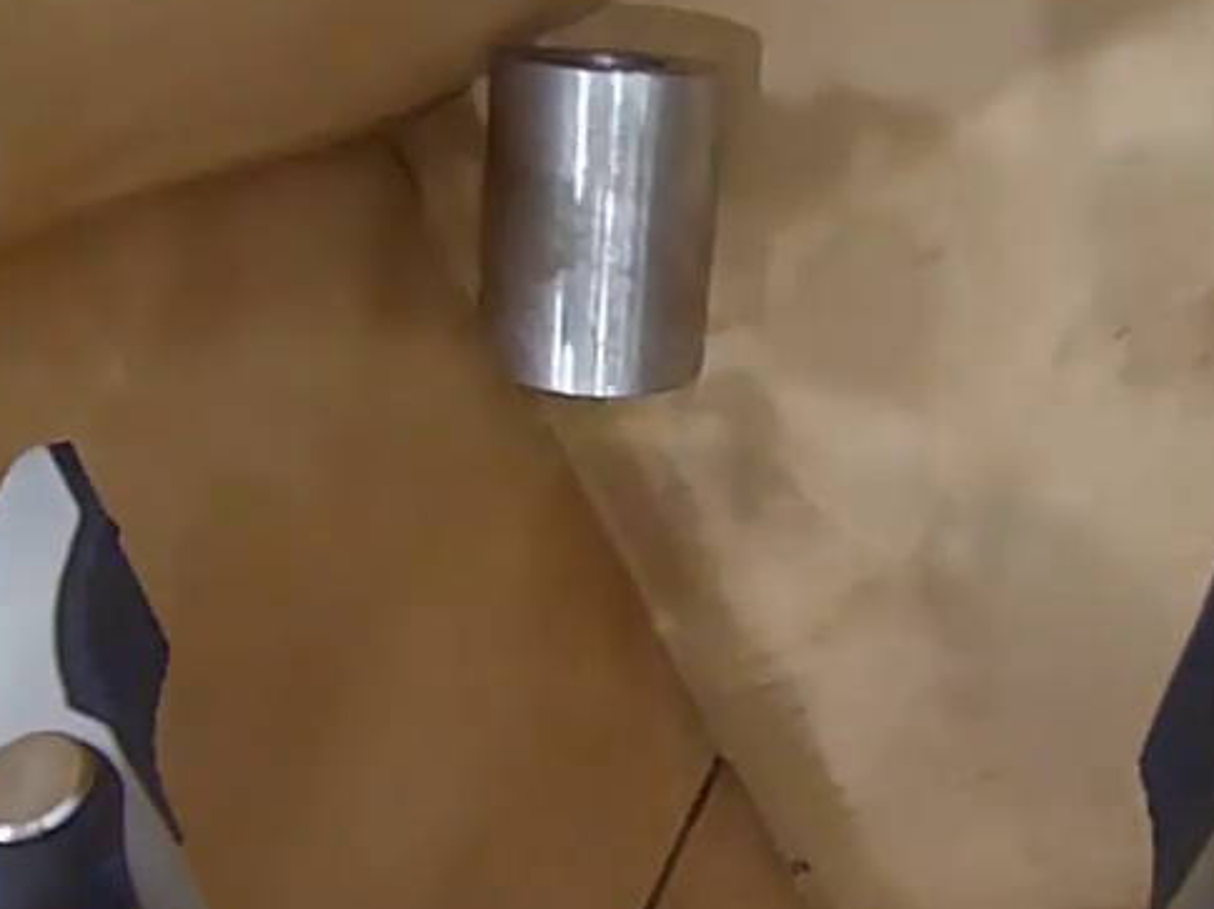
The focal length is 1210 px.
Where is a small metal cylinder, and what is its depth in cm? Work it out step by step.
Position in the image: (604, 221)
Edge pixels: (589, 394), (608, 49)
Size in pixels = √((608 - 589)² + (394 - 49)²) = 346 px
Actual size ≈ 5.7 cm
Depth = focal length × actual size / size in pixels = 1210 × 5.7 / 346 = 19.9 cm
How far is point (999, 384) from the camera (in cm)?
21.8
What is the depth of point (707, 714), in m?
0.252
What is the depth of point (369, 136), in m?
0.221
